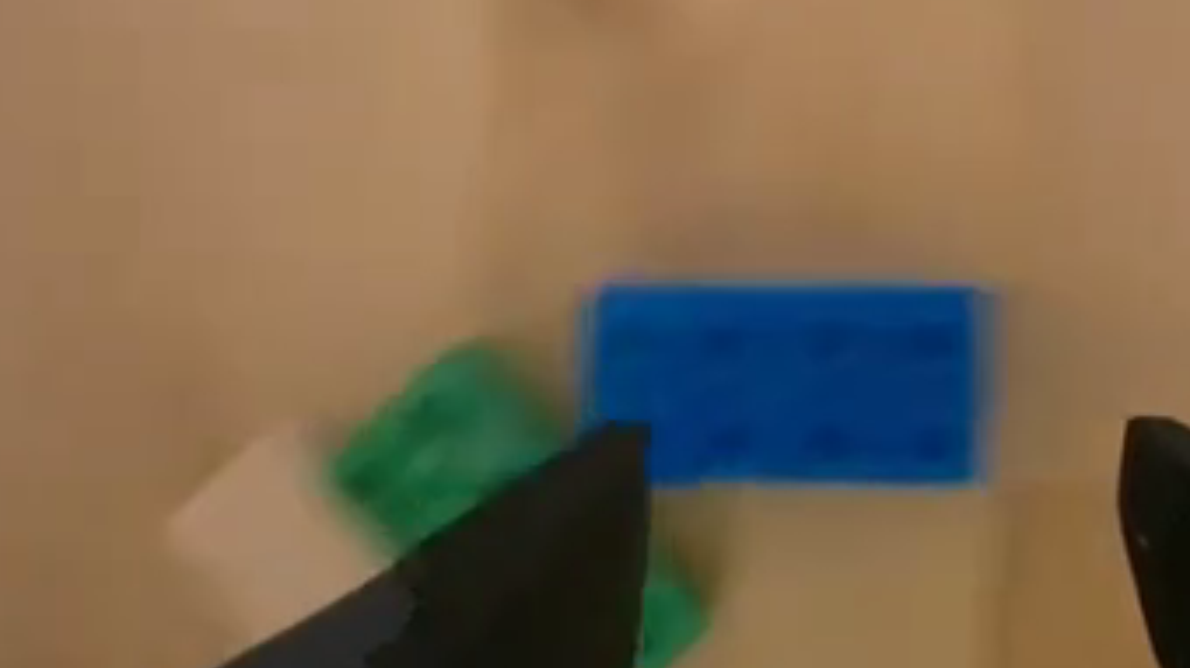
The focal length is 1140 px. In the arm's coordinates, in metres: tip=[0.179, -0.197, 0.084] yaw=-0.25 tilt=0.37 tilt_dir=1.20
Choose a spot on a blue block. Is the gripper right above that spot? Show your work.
Blue block: at (785, 379)
Where the gripper would land: (805, 399)
Offset right in the image ≈ -0.003 m
Offset up in the image ≈ 0.003 m
Image right, in the arm's axes = (cos(yaw), sin(yaw)) = (cos(-0.25), sin(-0.25)) = (0.969, -0.247)
Image up, in the arm's axes = (-sin(yaw), cos(yaw)) = (0.247, 0.969)
Move = offset right × image right + offset up × image up = -0.003 × (0.969, -0.247) + 0.003 × (0.247, 0.969) = (-0.002, 0.004) m
Target = tip + move = (0.179, -0.197) + (-0.002, 0.004) = (0.177, -0.193) m
Distance to move = √((-0.002)² + 0.004²) = 0.004 m
Lined up (within 0.02 m)? 0.004 < 0.02, so yes
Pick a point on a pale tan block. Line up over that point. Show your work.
Pale tan block: at (257, 508)
Where the gripper would land: (805, 399)
Offset right in the image ≈ -0.101 m
Offset up in the image ≈ -0.022 m
Image right, in the arm's axes = (cos(yaw), sin(yaw)) = (cos(-0.25), sin(-0.25)) = (0.969, -0.247)
Image up, in the arm's axes = (-sin(yaw), cos(yaw)) = (0.247, 0.969)
Move = offset right × image right + offset up × image up = -0.101 × (0.969, -0.247) + (-0.022) × (0.247, 0.969) = (-0.103, 0.004) m
Target = tip + move = (0.179, -0.197) + (-0.103, 0.004) = (0.076, -0.193) m
Distance to move = √((-0.103)² + 0.004²) = 0.103 m
Lined up before moving (within 0.02 m)? 0.103 ≥ 0.02, so no
